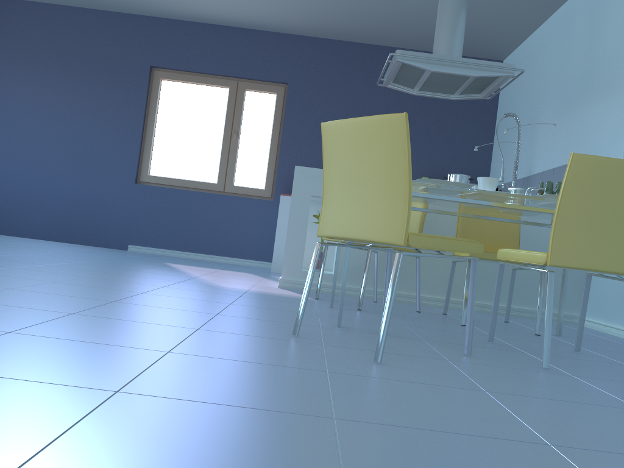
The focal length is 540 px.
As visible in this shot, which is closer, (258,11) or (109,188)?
(258,11)

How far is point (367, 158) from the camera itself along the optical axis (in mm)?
1601

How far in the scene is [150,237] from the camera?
18.7 ft

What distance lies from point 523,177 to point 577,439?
4.13m

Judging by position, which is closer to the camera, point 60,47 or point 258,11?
point 258,11

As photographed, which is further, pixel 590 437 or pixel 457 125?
pixel 457 125

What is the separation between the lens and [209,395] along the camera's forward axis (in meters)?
1.01

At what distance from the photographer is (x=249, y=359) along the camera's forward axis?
135 cm

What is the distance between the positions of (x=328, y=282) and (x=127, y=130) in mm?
3334

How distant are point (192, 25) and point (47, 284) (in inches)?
167

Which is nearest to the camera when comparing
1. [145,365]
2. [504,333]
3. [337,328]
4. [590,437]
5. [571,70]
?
[590,437]

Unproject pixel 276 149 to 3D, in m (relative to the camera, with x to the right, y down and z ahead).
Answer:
(-0.38, -0.90, 5.77)

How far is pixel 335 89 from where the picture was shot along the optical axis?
5.74 meters

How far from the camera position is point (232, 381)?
1.12m

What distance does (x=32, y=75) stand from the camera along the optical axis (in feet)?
18.8

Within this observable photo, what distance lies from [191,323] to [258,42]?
15.1 ft

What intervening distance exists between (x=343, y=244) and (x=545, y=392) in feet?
2.52

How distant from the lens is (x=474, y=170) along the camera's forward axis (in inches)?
226

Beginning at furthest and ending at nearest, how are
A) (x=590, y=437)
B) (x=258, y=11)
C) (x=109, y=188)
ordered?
1. (x=109, y=188)
2. (x=258, y=11)
3. (x=590, y=437)

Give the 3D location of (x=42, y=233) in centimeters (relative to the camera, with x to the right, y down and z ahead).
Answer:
(-283, -1, 569)

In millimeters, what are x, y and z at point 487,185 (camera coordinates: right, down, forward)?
(736, -204, 2271)

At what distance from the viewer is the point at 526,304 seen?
11.5 feet

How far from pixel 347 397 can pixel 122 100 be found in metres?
5.35
